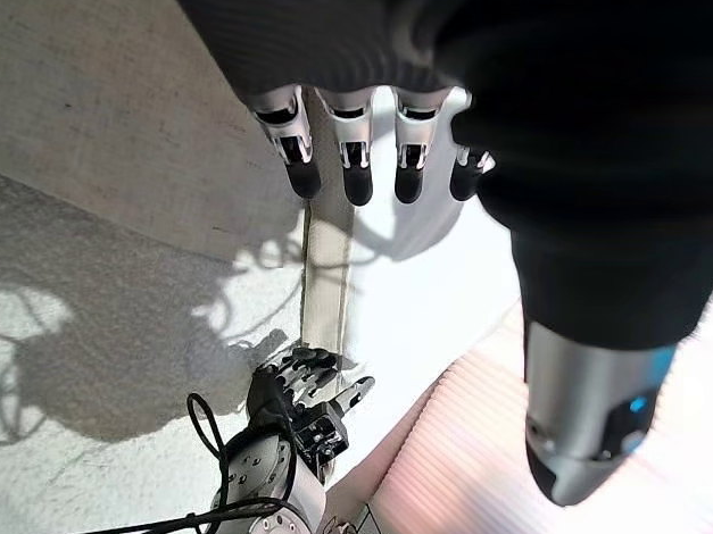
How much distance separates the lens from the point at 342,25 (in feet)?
0.208

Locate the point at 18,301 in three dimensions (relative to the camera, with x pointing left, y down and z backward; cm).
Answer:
(22.8, 2.4, -24.4)

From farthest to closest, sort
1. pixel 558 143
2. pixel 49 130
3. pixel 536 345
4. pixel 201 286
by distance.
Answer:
pixel 201 286, pixel 49 130, pixel 536 345, pixel 558 143

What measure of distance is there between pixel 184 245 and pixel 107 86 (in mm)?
106

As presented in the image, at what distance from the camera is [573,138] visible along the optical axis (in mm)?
50

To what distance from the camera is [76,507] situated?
0.326m

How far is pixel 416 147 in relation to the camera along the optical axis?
0.161m

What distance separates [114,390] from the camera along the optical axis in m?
0.296

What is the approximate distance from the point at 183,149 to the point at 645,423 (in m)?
0.274

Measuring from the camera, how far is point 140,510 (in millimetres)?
364

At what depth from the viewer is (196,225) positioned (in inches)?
10.67

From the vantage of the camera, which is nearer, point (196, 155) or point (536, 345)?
point (536, 345)

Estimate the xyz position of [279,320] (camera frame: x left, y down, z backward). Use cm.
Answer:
(7.4, 5.2, -34.0)

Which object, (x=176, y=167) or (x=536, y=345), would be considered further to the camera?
(x=176, y=167)

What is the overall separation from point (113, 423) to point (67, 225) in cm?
17.9

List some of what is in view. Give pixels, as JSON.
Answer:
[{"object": "beige seam strip", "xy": [323, 280]}]

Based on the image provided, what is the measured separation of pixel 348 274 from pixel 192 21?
0.266 metres

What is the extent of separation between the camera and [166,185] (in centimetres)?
25.3
